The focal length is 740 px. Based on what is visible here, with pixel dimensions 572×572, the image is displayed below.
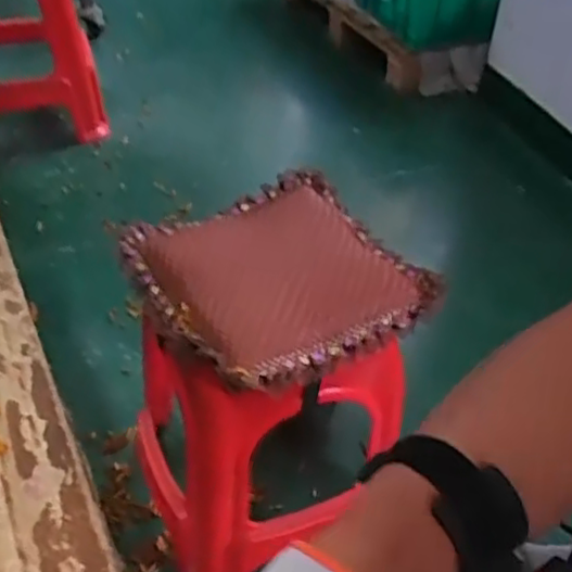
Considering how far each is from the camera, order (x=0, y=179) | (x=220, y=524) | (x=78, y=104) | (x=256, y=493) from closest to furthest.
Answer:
(x=220, y=524) → (x=256, y=493) → (x=0, y=179) → (x=78, y=104)

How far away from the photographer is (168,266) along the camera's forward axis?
0.99 m

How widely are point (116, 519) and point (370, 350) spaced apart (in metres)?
0.59

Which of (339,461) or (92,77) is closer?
(339,461)

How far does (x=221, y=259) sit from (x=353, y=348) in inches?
9.36

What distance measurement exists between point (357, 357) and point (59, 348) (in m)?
0.84

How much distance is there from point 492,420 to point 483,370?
0.96 inches

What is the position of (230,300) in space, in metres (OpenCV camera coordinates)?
(-0.079, 0.021, 1.061)

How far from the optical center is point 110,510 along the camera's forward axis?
1255 millimetres

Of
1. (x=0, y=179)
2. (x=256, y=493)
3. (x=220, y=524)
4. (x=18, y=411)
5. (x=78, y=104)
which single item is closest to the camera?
(x=18, y=411)

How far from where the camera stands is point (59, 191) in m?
1.99

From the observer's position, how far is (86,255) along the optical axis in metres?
1.74

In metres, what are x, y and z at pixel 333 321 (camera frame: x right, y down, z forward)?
(0.068, 0.051, 1.039)

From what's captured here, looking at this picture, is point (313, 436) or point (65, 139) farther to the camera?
point (65, 139)

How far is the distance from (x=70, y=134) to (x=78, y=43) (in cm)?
28.8

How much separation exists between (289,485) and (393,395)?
0.42 metres

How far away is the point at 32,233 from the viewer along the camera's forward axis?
6.092ft

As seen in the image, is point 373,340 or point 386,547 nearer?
point 386,547

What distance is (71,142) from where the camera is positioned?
7.275ft

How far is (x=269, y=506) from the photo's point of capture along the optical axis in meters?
1.31

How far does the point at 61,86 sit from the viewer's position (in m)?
2.07

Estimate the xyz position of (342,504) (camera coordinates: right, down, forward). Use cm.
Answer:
(8.6, 33.3, 110.9)

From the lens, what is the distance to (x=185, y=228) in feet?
3.40
